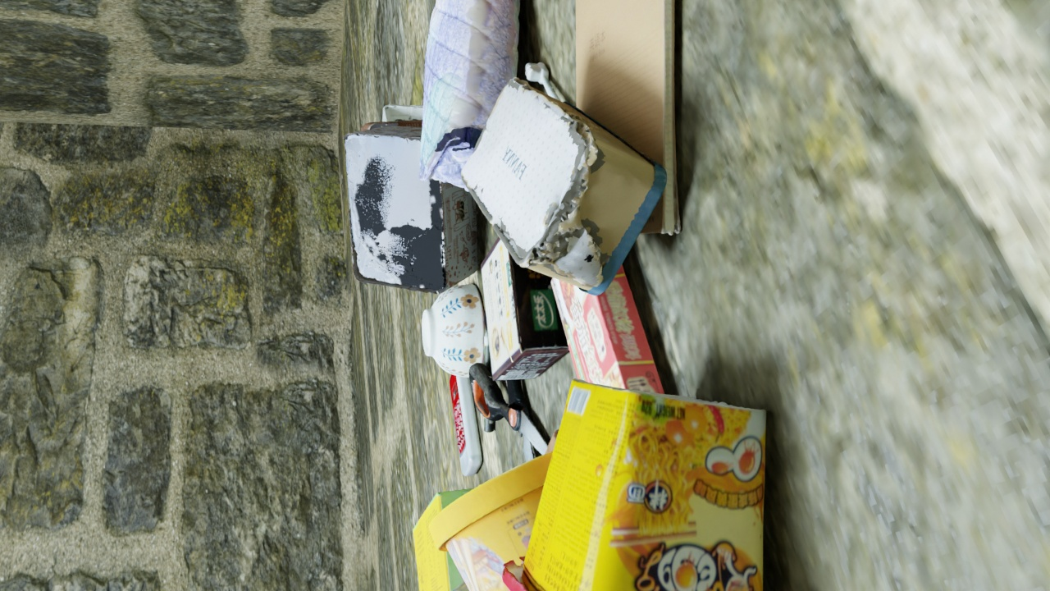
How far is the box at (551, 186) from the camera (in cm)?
47.9
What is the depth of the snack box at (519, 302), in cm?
63.7
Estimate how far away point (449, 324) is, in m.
0.875
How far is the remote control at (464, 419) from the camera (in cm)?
93.9
